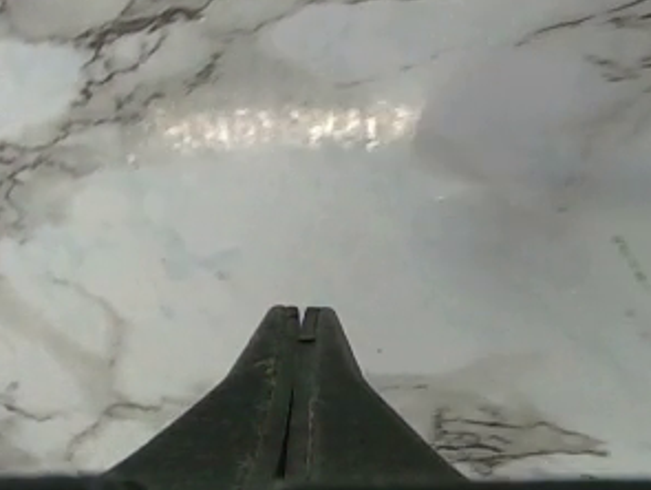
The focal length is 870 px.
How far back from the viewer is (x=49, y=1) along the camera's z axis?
19.0cm

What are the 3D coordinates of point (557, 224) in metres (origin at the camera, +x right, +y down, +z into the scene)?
(0.046, -0.004, 0.172)

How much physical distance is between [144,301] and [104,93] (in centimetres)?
5.6

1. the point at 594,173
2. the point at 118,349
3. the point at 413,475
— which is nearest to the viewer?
the point at 413,475

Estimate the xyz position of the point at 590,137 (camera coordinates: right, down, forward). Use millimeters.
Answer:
(50, -20, 161)

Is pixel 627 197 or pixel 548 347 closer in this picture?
pixel 627 197

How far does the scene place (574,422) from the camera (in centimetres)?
19.3

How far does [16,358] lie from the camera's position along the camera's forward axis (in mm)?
253

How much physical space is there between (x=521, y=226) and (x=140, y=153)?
0.09 metres

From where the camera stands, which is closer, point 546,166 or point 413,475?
point 413,475

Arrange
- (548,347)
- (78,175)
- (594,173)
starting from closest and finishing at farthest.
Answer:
(594,173) → (548,347) → (78,175)

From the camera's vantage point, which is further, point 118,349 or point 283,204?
point 118,349

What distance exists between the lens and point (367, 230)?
0.620 ft

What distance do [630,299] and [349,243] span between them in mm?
60

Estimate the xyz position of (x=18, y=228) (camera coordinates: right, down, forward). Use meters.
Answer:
(-0.080, -0.005, 0.227)

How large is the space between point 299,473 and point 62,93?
0.15 metres

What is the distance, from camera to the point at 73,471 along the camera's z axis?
10.57 inches

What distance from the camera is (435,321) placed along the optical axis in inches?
7.62

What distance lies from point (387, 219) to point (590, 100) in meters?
0.05

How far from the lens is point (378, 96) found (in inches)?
6.79

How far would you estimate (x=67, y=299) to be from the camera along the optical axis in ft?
0.77

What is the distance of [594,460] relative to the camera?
0.20m

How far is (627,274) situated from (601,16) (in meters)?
0.05
